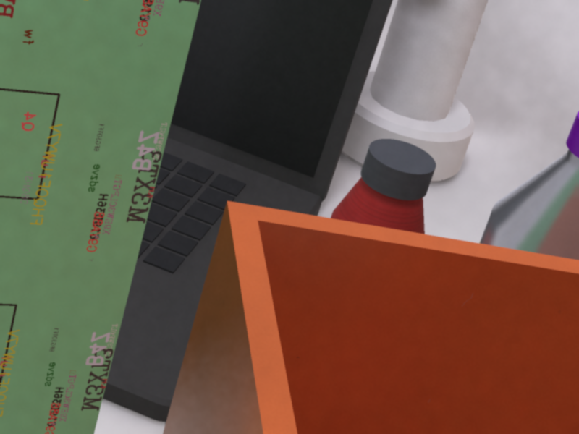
Which lies at a shorter distance from the camera: the spot at pixel [289, 14] or the spot at pixel [570, 355]? spot at pixel [570, 355]
I need to know: is the spot at pixel [555, 134] nearer the camera than the spot at pixel [519, 310] is? Write 1 for yes and 0 for no. 0
How far is the spot at pixel [555, 134] away from the spot at pixel [132, 116]? I need it in cm. Number only. 72.7
Which one's nearer, the spot at pixel [132, 116] or the spot at pixel [280, 84]? spot at pixel [132, 116]
Tell me how far into the scene the spot at pixel [200, 56] sits, measured from the camera. I need it in cm. Number only. 82.0
Calculate the distance from the spot at pixel [280, 84] to the spot at pixel [200, 56]. I need it in cm. Number only. 4.8
